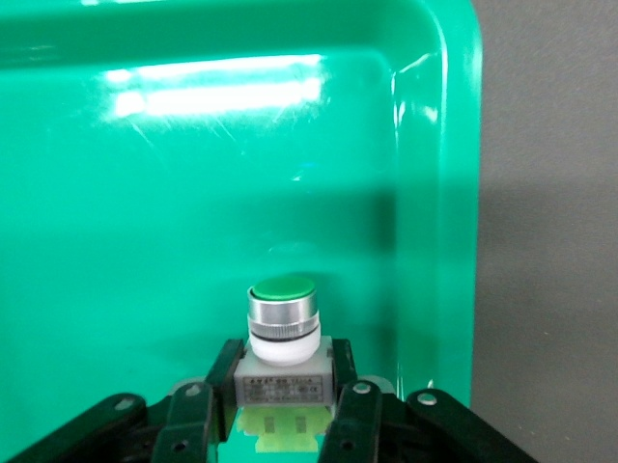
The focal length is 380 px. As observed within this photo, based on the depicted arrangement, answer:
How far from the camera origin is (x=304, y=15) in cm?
13.2

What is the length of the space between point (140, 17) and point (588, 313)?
225mm

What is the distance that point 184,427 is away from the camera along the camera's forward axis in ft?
0.303

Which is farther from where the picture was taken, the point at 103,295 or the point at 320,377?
the point at 103,295

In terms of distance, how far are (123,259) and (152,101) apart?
0.072 m

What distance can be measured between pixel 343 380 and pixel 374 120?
102 millimetres

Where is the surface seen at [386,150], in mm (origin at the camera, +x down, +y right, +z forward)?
(-36, 31, 157)

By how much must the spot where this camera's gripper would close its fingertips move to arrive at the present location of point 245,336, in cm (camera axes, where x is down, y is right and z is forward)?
(-1.4, -2.1, 1.5)

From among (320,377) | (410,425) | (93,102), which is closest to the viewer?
(410,425)

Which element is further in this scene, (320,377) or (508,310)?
(508,310)

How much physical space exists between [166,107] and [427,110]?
0.345 ft

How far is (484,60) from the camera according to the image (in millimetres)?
150

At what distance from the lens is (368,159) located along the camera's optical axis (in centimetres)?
15.9

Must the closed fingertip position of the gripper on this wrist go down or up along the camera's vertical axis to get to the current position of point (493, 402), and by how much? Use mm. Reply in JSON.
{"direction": "down", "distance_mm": 21}

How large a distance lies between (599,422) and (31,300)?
0.286m

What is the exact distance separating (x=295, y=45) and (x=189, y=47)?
0.042m

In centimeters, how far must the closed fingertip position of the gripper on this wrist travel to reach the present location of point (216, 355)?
4.0

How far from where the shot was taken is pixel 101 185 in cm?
16.5

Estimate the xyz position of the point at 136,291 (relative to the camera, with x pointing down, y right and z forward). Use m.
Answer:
(0.026, -0.083, 0.176)

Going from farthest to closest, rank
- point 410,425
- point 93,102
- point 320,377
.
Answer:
point 93,102
point 320,377
point 410,425

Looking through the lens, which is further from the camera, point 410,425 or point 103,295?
point 103,295

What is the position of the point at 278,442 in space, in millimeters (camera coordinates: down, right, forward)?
(78, -13, 140)

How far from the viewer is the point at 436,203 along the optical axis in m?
0.136

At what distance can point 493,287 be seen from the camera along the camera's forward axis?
0.563ft

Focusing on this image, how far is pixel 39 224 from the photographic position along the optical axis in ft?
0.555

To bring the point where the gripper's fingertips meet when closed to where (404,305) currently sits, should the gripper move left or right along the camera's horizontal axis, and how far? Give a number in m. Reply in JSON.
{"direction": "right", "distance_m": 0.051}

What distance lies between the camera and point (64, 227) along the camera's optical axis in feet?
0.555
